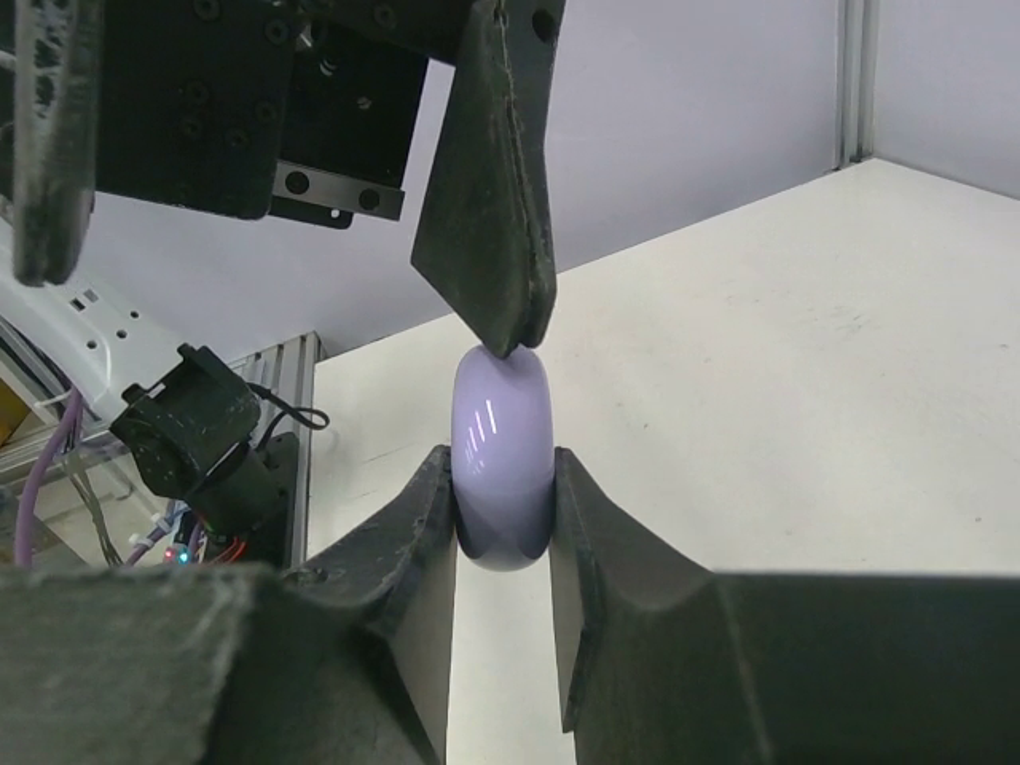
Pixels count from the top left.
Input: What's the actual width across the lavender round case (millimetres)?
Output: 20
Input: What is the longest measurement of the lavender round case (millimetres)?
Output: 41
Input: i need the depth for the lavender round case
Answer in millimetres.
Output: 116
